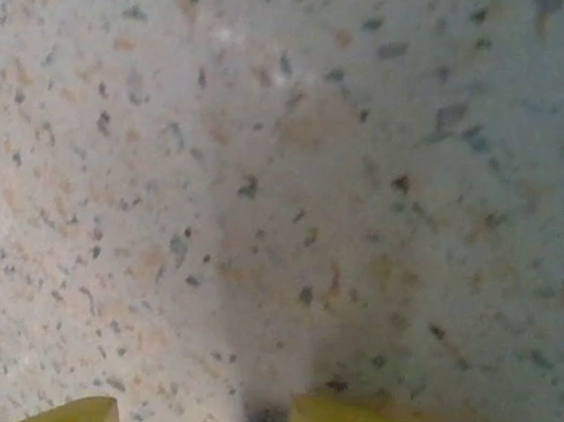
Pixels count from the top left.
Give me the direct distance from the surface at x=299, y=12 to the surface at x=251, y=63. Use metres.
0.009 metres

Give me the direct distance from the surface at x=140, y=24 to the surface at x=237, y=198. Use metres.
0.026 metres

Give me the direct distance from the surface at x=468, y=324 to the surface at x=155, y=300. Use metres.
0.049 metres

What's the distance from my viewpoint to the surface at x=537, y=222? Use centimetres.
6.9 centimetres

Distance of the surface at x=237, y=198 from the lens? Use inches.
3.3 inches

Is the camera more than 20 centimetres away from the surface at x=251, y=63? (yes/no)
no

